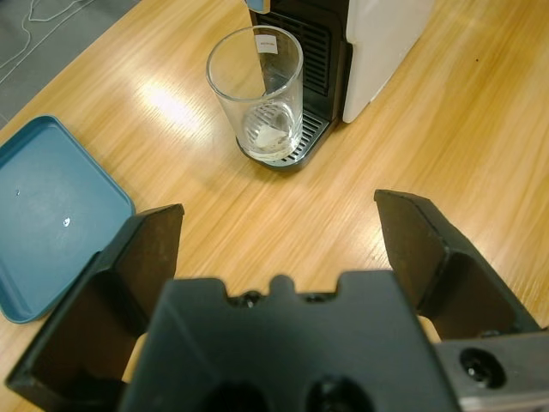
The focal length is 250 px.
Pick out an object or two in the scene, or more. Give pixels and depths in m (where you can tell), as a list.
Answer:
- teal tray [47,215]: 0.291 m
- tumbler [258,90]

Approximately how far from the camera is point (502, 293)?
0.203 feet

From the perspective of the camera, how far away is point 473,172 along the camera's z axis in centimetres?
25.2

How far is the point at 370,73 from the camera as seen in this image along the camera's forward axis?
23.5 cm

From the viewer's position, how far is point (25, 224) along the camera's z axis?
0.291 metres

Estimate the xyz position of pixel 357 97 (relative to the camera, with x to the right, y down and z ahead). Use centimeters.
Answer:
(7.5, -12.2, 24.8)

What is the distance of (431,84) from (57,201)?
0.456 m

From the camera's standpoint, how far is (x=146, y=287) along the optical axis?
0.086 m

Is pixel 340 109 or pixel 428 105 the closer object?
pixel 340 109

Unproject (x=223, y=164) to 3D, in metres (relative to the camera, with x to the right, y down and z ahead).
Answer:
(-0.064, -0.066, 0.289)

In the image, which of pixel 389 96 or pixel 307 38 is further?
pixel 389 96

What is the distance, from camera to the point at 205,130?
30.7 cm

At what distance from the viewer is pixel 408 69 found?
0.991 ft

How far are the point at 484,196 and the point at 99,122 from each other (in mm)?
454

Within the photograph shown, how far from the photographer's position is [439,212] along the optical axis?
0.287 feet

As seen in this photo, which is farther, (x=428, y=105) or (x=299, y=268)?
(x=428, y=105)

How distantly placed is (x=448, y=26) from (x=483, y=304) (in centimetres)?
40.3

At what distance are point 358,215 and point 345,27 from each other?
5.98 inches
